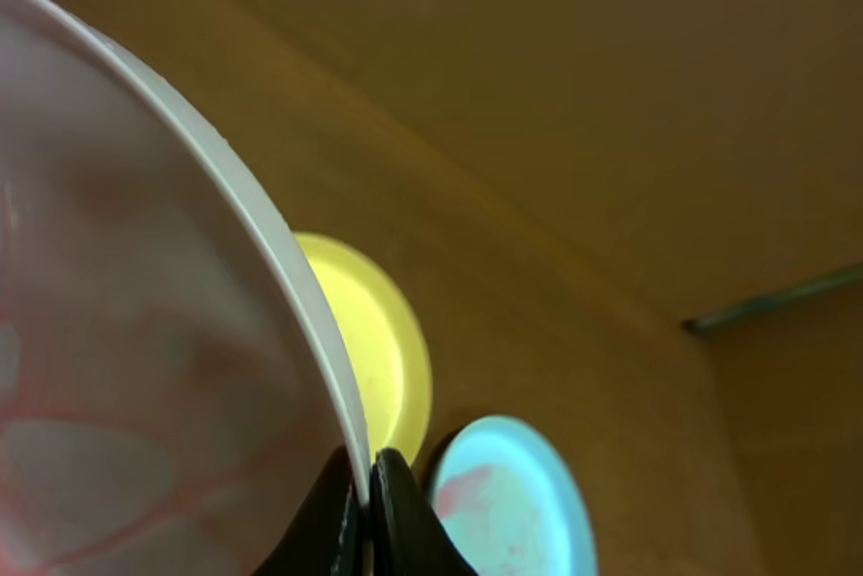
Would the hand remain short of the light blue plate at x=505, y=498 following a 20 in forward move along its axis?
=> No.
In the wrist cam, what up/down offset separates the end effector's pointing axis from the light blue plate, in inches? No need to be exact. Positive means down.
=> 10
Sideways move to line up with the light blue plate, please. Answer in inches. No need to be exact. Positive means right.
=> 4
